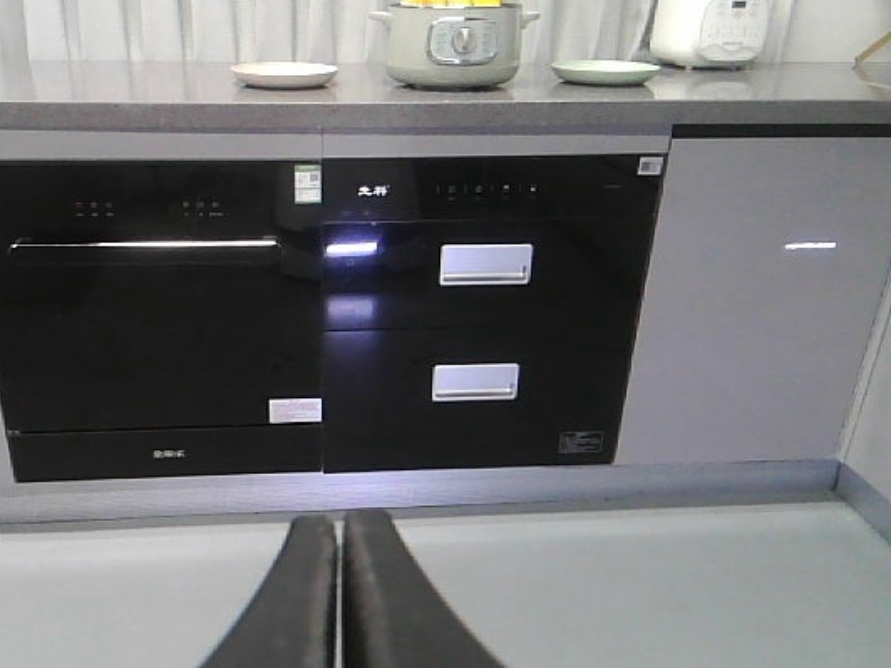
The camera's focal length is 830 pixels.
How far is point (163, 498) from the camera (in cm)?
163.2
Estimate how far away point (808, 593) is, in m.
1.475
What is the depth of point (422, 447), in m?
1.624
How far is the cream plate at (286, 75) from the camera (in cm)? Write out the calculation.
Real size ≈ 17.3 cm
Opposite edges: (235, 75), (334, 75)
Size in the image = 334 − 235 = 99 px
Distance from the camera = focal length × real size ÷ size in the image = 830 × 17.3 ÷ 99 = 145.0 cm
